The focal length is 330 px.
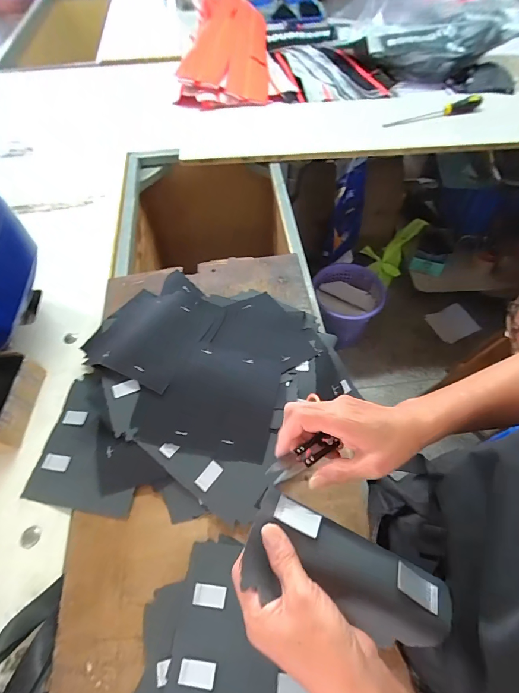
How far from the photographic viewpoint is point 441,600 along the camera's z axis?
25.9 cm

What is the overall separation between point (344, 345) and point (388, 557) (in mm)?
1312

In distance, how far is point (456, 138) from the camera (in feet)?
3.471

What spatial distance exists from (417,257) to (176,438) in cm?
131.2

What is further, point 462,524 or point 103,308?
point 103,308

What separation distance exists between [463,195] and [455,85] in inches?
15.01

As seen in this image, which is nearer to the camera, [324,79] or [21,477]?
[21,477]

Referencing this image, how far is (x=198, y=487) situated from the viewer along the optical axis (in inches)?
17.70

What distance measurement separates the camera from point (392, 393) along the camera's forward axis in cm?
141.7

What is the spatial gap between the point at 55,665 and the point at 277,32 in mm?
2215

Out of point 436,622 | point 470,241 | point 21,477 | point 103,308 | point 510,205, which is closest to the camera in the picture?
point 436,622

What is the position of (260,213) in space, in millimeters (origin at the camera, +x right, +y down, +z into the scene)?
(3, -471, 1176)

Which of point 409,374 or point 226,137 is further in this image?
point 409,374

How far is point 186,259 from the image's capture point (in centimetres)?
138.4

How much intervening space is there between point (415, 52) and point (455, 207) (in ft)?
1.818

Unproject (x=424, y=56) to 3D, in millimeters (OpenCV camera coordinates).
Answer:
(530, -931, 1065)

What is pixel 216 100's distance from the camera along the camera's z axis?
3.997 feet

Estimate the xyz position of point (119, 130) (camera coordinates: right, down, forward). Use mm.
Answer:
(-525, -810, 1243)

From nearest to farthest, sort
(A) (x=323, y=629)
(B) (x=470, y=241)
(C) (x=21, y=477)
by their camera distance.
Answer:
(A) (x=323, y=629) < (C) (x=21, y=477) < (B) (x=470, y=241)

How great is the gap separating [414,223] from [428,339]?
534 mm

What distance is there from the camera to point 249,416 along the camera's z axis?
1.571 ft

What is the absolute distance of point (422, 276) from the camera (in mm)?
1417

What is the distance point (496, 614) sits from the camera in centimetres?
20.4
